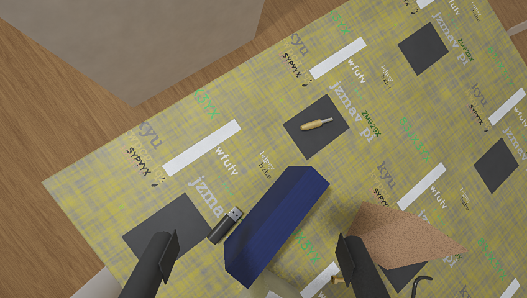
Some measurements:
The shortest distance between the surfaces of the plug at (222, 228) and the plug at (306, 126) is 121 millimetres.
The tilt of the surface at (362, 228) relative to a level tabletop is 90°.
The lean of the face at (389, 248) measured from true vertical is 38°.
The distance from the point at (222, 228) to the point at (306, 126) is 153 millimetres.
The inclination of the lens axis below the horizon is 77°.
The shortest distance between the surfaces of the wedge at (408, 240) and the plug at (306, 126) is 113 millimetres.
